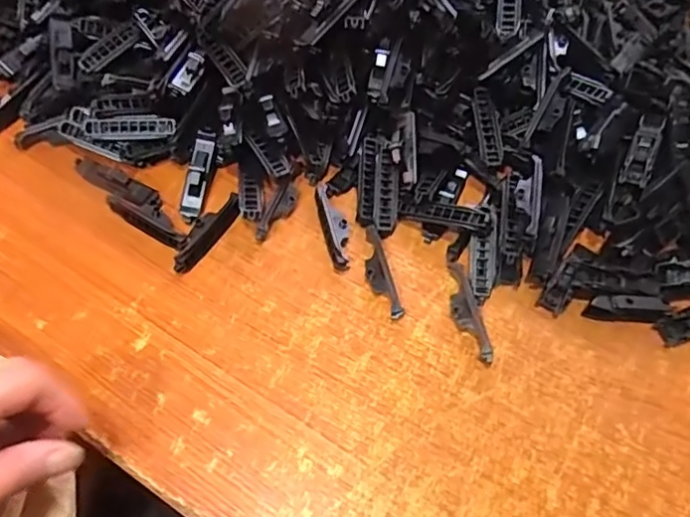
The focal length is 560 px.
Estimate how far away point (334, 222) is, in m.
0.454
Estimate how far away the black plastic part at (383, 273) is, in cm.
44.8
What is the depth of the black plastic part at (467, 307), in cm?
43.5
